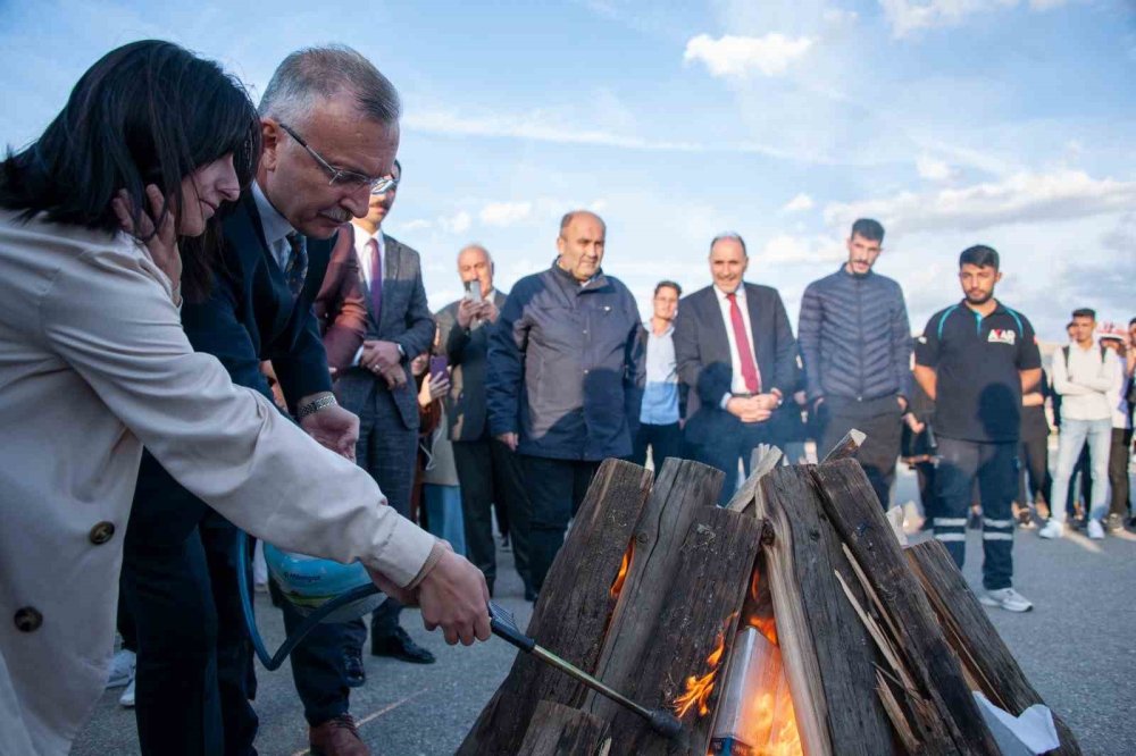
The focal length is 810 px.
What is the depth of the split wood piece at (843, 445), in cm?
262.9
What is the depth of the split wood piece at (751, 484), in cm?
252.3
